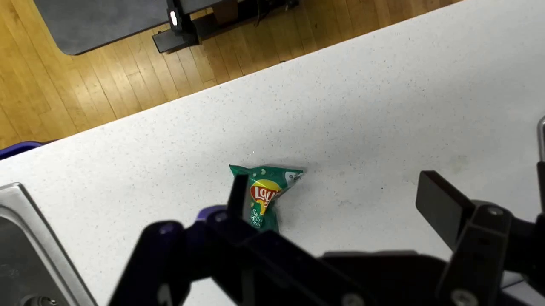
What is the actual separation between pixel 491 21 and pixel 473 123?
17.9 centimetres

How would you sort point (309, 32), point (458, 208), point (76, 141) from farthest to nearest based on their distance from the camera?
1. point (309, 32)
2. point (76, 141)
3. point (458, 208)

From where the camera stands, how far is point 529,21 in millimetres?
552

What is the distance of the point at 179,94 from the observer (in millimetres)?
1307

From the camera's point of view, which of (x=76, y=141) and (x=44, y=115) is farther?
(x=44, y=115)

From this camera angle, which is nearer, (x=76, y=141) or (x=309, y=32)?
(x=76, y=141)

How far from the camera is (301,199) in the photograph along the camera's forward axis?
1.977ft

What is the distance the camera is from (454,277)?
76mm

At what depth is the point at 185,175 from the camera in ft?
1.856

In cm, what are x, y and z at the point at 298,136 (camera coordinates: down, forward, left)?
(-3.2, 57.1, -4.3)

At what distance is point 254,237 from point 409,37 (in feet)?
1.814

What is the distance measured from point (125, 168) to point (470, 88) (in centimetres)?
63.7

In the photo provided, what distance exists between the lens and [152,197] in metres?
0.568

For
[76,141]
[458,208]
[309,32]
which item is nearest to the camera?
[458,208]

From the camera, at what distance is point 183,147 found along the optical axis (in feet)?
1.815

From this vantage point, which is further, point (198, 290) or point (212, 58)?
point (212, 58)

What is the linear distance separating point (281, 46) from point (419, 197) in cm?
118.5

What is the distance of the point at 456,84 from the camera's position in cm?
56.7

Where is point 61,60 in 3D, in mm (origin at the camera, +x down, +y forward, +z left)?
(-379, 1264, 862)

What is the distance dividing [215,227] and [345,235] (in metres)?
0.562

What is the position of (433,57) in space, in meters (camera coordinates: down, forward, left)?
(-0.171, 0.551, -0.280)

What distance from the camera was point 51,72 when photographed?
127.1cm

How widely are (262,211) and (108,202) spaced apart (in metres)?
0.277
